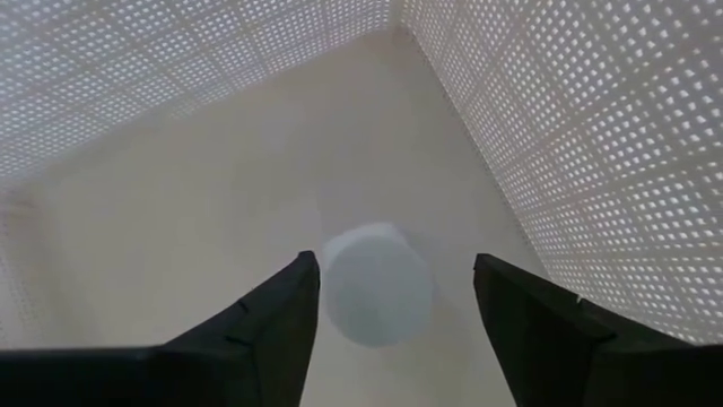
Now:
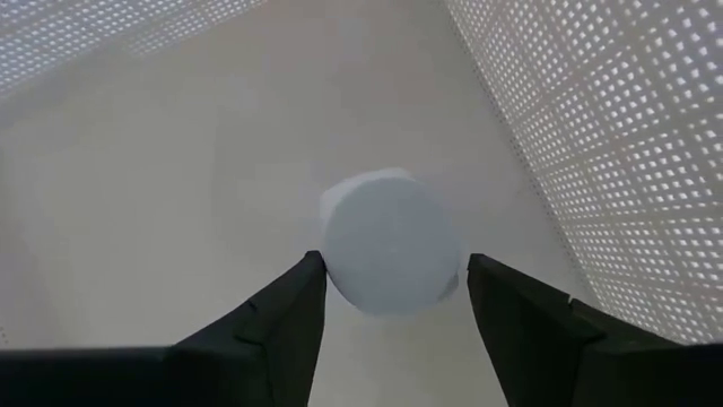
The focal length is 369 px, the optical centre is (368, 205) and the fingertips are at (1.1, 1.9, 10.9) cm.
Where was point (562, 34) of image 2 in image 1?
[558, 82]
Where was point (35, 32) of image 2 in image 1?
[97, 108]
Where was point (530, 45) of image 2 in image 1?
[524, 95]
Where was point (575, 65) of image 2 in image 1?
[572, 111]
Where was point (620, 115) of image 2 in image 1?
[619, 158]
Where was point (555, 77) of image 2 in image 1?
[551, 123]
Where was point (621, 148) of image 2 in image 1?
[621, 189]
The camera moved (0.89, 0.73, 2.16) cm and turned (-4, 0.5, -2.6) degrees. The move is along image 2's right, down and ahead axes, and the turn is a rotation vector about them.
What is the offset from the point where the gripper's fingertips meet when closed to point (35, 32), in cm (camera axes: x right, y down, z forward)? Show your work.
In image 1: (97, 108)
Lens distortion: small
With the camera's turn undone = (97, 108) rotated by (4, -0.5, 2.6) degrees = (91, 66)
Shift in x = 91 − 35 = 56 px
Pixels from centre = 91 − 368 = -277 px
Depth = (focal length × move right − pixels from centre × move ahead) ÷ shift = (369 × 0.89 − (-277) × 2.16) ÷ 56 = (328.41 − (-598.32)) ÷ 56 = 926.73 ÷ 56 = 16.5 cm
Right of the camera ≈ -15.1 cm
Down from the camera ≈ -7.9 cm
Offset = (right, down, depth) − fingertips = (-15.1, -7.9, 16.5) − (1.1, 1.9, 10.9) = (-16.2, -9.8, 5.6) cm
Between the fingers? no
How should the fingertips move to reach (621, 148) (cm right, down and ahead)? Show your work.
In image 1: (621, 189)
Lens distortion: small
With the camera's turn undone = (621, 189) rotated by (4, -0.5, 2.6) degrees = (618, 175)
Shift in y = 175 − 148 = 27 px
Pixels from centre = 175 − 205 = -30 px
Depth = (focal length × move down − pixels from centre × move ahead) ÷ shift = (369 × 0.73 − (-30) × 2.16) ÷ 27 = (269.37 − (-64.8)) ÷ 27 = 334.17 ÷ 27 = 12.4 cm
Right of the camera = (x − centre x) × depth ÷ focal length = (621 − 368) × 12.4 ÷ 369 = 8.5 cm
Down from the camera = (y − centre y) × depth ÷ focal length = (148 − 205) × 12.4 ÷ 369 = -1.9 cm
Offset = (right, down, depth) − fingertips = (8.5, -1.9, 12.4) − (1.1, 1.9, 10.9) = (7.4, -3.8, 1.5) cm
Between the fingers? no
